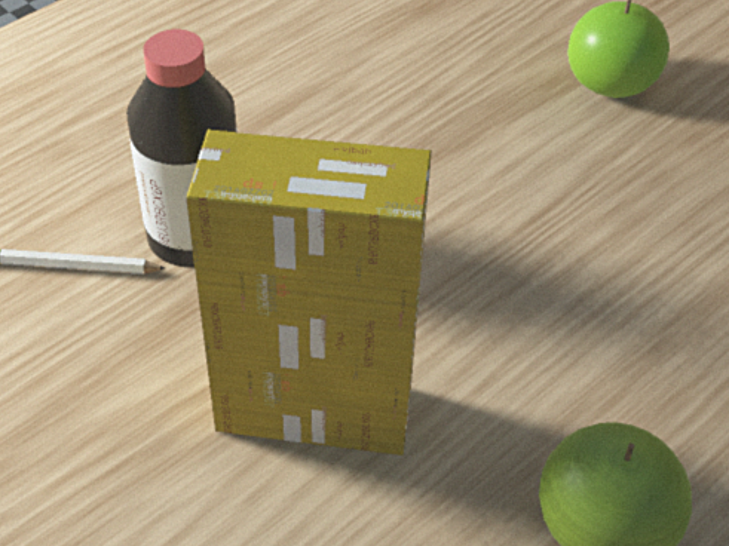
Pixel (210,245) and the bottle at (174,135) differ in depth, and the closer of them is pixel (210,245).
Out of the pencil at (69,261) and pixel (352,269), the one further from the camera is the pencil at (69,261).
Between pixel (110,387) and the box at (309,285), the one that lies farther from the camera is pixel (110,387).
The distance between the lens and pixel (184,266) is 0.644 metres.
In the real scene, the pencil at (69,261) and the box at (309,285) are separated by 0.210 metres, point to point.
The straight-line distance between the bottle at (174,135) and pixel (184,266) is 0.095 metres.
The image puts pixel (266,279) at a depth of 0.481 metres.
